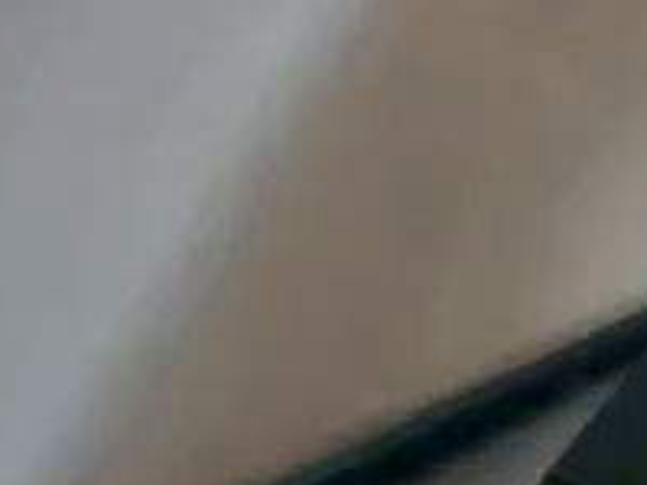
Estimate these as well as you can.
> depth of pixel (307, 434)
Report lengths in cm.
It's roughly 10.8 cm from the lens.
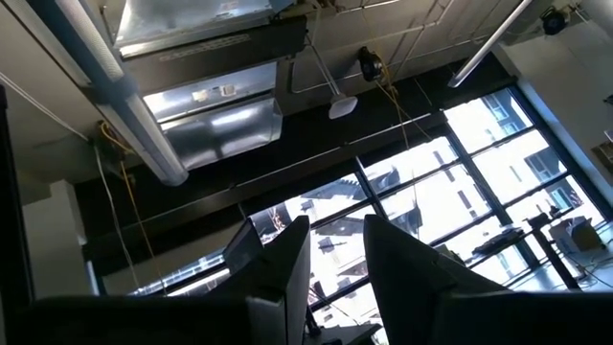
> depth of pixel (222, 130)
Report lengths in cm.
It's roughly 288.9 cm from the lens.
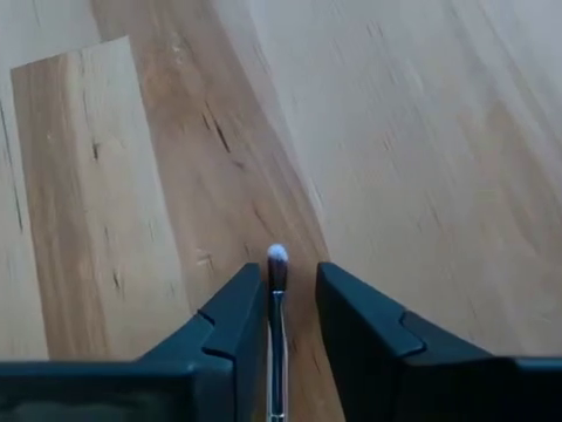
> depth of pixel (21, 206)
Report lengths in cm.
It's roughly 11.6 cm from the lens.
